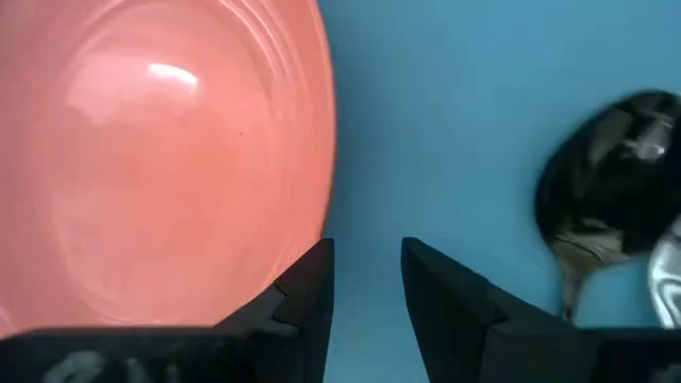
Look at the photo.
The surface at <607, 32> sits 11 cm from the camera.
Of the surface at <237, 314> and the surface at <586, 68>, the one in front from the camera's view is the surface at <237, 314>.
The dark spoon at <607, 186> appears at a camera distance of 10 cm.
